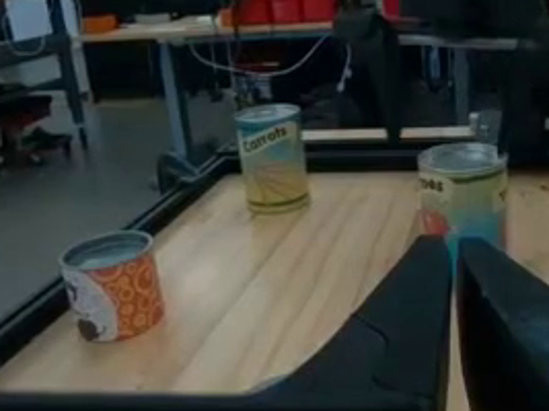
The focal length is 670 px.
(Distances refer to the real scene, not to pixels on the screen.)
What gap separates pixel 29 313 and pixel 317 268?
0.726 ft

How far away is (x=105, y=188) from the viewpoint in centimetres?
406.9

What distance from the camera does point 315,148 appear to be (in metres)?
0.875

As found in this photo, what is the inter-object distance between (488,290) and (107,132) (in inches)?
208.73

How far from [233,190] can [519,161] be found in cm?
33.6

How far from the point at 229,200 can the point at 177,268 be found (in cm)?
17.2

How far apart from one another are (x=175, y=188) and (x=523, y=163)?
398mm

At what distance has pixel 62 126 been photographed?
5.081 m

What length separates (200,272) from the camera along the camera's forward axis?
604mm

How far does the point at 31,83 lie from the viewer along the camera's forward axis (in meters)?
4.872

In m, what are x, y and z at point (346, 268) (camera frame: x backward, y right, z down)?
(-0.568, 0.063, 0.053)

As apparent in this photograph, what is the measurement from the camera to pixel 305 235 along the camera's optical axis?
0.649 metres

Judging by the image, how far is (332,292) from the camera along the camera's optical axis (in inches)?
20.94

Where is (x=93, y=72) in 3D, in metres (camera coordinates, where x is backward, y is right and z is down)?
(-5.364, -1.342, -1.021)

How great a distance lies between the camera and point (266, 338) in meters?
0.485

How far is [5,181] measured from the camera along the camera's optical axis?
4444 millimetres

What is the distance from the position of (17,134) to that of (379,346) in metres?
4.956

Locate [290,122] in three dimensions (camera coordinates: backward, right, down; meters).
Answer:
(-0.674, 0.019, -0.084)
